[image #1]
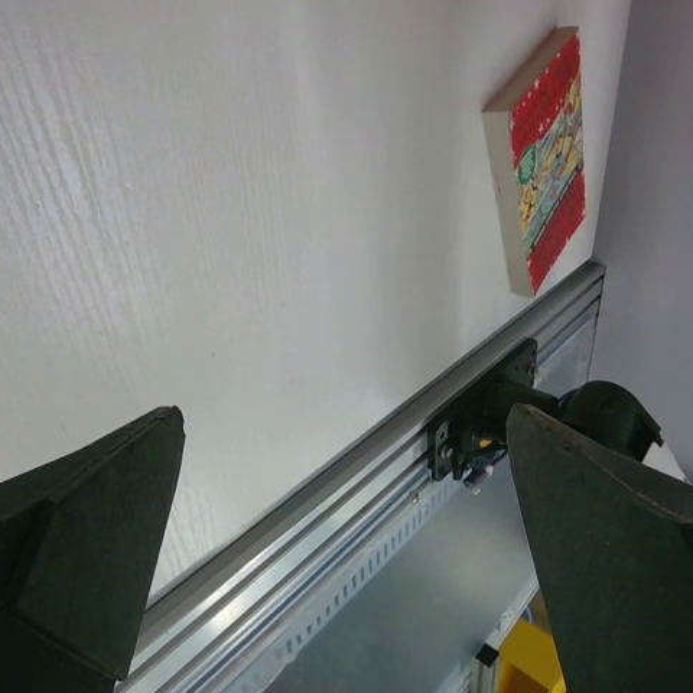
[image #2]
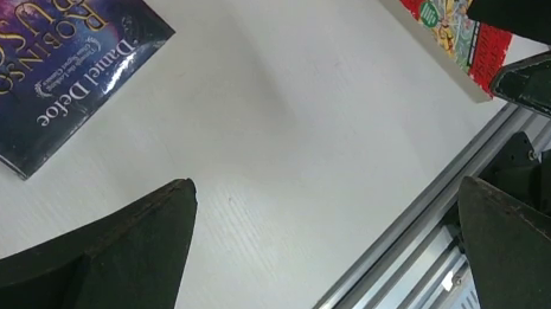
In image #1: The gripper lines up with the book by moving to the right.
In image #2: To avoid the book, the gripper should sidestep right.
